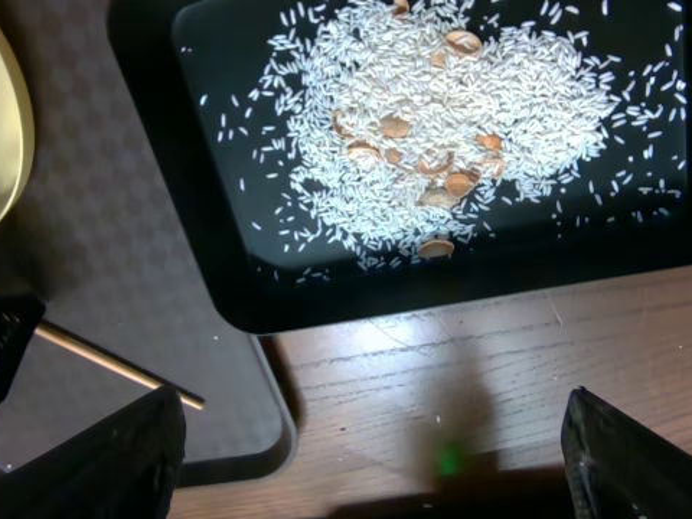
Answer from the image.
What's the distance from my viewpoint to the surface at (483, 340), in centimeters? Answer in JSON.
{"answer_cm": 29.1}
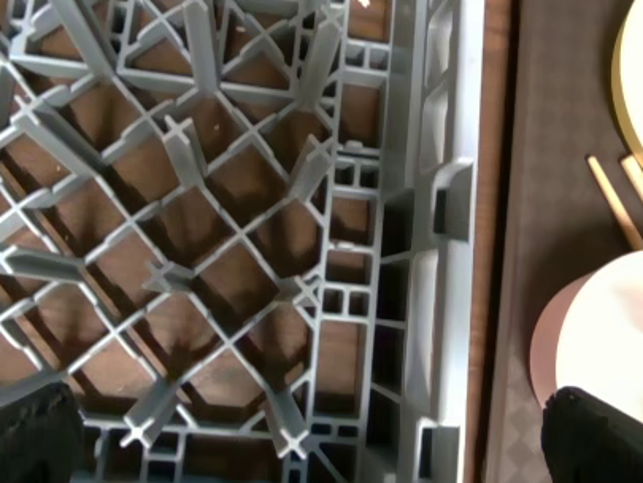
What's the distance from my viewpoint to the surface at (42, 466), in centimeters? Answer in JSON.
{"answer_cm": 8.3}
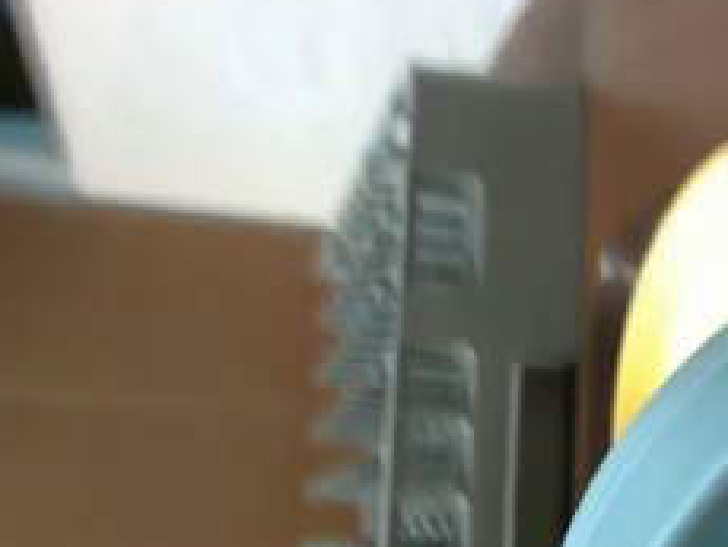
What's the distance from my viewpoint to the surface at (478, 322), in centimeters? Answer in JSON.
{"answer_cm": 54.9}
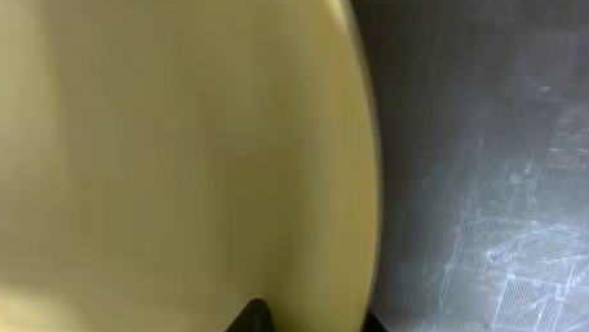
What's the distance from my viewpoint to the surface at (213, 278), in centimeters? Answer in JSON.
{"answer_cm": 9.5}
